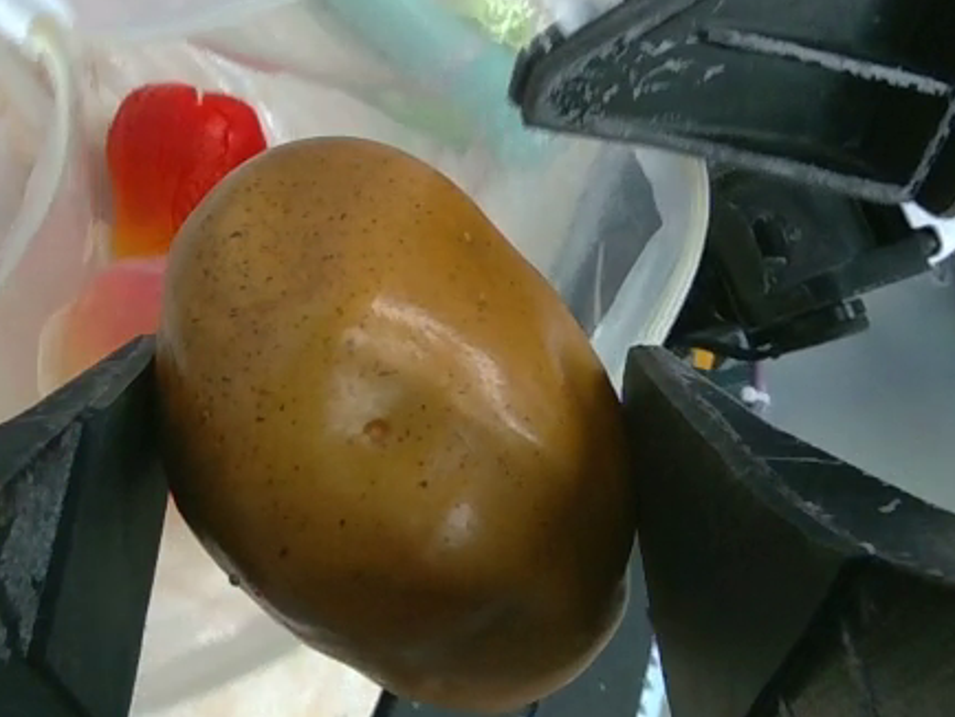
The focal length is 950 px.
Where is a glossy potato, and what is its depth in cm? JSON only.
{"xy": [397, 443], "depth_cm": 11.1}
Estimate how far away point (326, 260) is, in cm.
11.7
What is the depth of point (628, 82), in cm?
17.8
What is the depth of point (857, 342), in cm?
62.7
